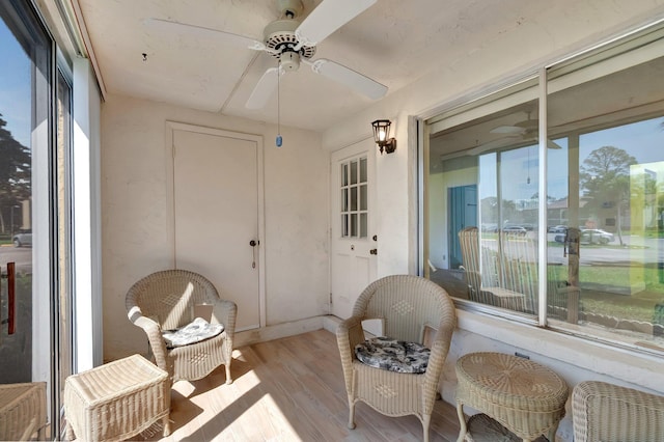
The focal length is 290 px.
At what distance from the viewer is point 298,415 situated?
2.03 meters

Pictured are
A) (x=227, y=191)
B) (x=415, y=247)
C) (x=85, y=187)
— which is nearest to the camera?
(x=85, y=187)

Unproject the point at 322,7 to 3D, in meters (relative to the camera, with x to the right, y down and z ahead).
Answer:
(-0.04, -0.79, 1.09)

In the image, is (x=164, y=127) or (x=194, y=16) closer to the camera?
(x=194, y=16)

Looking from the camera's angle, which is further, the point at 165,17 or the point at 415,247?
the point at 415,247

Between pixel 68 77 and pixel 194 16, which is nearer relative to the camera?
pixel 194 16

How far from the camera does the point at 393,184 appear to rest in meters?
2.67

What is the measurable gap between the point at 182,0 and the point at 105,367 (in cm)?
217

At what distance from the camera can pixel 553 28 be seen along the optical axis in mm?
1620

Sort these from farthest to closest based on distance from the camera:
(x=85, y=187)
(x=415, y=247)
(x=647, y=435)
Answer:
(x=415, y=247) → (x=85, y=187) → (x=647, y=435)

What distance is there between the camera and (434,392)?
171 cm

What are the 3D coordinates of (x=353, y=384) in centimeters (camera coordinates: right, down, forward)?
(14, 105, 189)

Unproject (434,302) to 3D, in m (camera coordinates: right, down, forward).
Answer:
(0.74, 0.59, 2.12)

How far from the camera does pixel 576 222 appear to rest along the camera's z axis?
6.08 feet

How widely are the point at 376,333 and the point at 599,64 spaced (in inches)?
106

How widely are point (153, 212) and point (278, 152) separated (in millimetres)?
1453

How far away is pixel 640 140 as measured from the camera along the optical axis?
1706 mm

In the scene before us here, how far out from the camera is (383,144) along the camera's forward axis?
267 cm

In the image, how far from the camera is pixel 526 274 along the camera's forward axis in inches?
76.9

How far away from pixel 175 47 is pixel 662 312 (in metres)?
3.28

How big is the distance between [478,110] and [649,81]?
875 millimetres

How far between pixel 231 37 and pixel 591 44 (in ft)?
5.99

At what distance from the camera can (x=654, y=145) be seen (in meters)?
1.65
